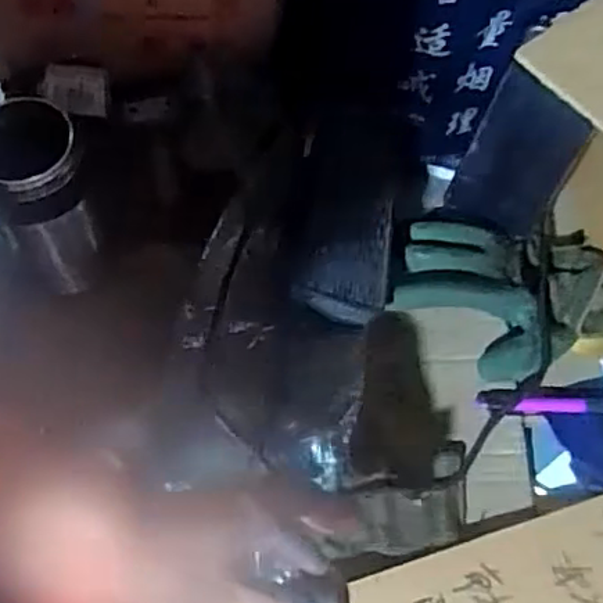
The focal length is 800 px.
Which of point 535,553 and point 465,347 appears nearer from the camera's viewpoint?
point 535,553

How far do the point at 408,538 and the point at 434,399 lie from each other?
0.353ft

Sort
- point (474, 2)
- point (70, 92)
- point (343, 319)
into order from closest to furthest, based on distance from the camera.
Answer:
1. point (474, 2)
2. point (343, 319)
3. point (70, 92)

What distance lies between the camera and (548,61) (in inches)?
16.43

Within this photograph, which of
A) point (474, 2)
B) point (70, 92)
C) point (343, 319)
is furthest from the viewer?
point (70, 92)

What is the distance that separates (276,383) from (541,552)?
214 mm

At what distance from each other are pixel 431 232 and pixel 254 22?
0.227m

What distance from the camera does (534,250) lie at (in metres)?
0.657

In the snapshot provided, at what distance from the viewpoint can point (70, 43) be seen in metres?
0.680

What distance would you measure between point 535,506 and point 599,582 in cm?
6.1

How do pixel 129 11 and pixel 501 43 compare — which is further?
pixel 129 11

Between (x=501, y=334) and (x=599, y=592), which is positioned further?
(x=501, y=334)

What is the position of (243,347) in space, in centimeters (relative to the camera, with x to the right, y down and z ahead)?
(-4.4, 3.4, 60.0)

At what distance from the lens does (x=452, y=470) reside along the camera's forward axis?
0.586 meters

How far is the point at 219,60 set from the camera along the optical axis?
2.269 feet

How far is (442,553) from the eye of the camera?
55.2cm

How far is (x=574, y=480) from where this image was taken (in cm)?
59.5

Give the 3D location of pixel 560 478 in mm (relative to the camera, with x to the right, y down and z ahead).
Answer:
(189, 129, 596)

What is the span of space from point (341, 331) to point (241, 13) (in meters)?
0.276

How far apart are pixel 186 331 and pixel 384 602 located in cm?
23.6

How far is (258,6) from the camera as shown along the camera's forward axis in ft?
2.119

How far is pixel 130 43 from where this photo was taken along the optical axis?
67.7cm

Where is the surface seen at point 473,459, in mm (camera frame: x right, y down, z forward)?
(125, 115, 591)
